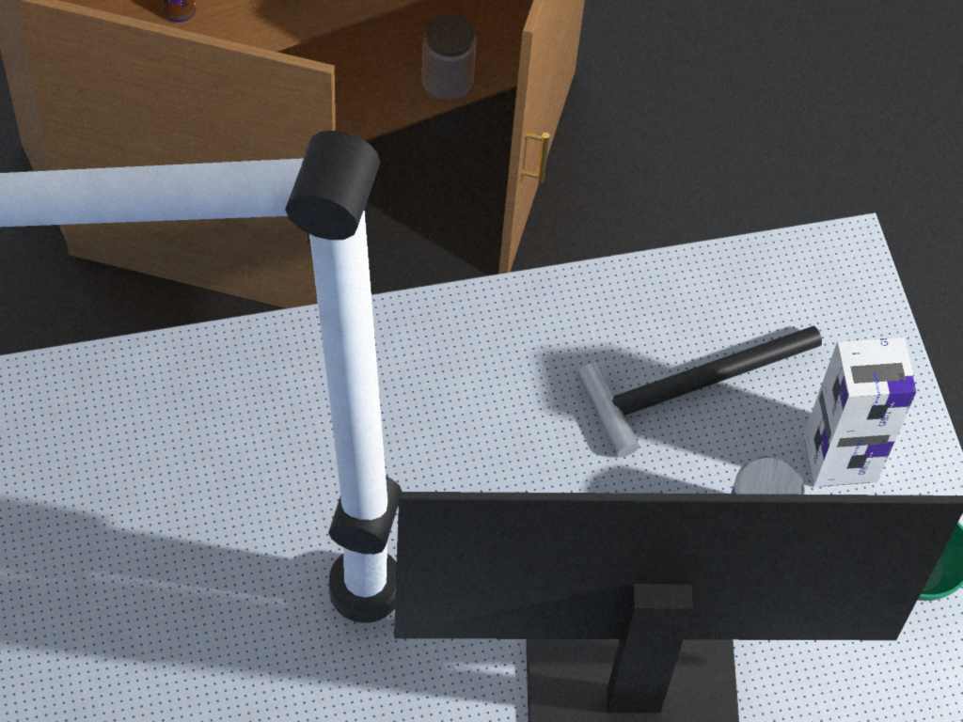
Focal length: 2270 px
distance from camera to the hammer at (682, 384): 8ft
the box at (859, 411)/the surface at (545, 524) farther from lens: the box at (859, 411)
far object the surface at (423, 454) vs the surface at (943, 502): the surface at (423, 454)
sensor-to-surface at (939, 585) distance: 8ft
